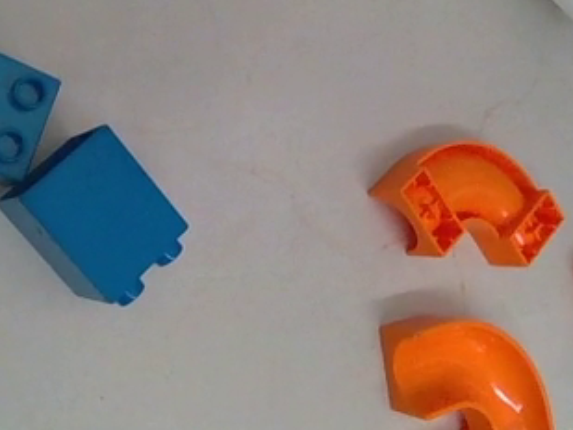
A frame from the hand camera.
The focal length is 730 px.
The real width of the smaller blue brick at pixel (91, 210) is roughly 3.7 cm.
